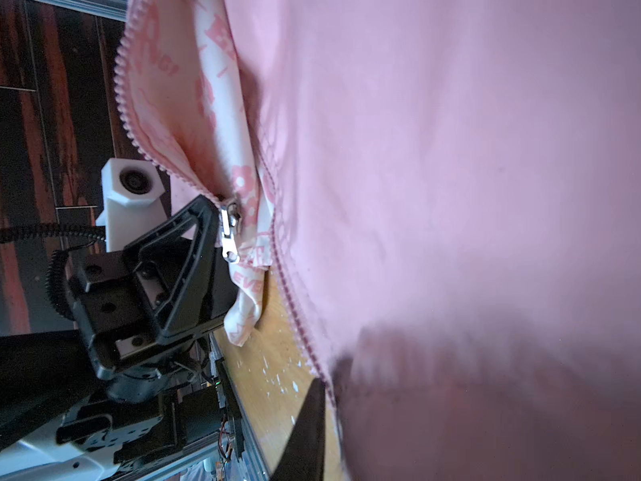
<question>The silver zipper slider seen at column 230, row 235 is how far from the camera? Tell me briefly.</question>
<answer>Looks like 14.6 centimeters.</answer>
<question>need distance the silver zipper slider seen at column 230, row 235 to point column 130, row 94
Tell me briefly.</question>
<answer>About 6.9 centimeters, straight-line.</answer>
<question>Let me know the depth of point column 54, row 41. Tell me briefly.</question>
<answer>Close to 61.5 centimeters.</answer>
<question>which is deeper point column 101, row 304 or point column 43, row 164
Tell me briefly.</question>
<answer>Looks like point column 43, row 164.</answer>
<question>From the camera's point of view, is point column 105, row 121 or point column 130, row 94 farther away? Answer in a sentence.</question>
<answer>The more distant is point column 105, row 121.</answer>
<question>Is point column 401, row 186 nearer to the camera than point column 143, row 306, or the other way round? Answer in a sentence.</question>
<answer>Point column 401, row 186 is the nearer one.</answer>
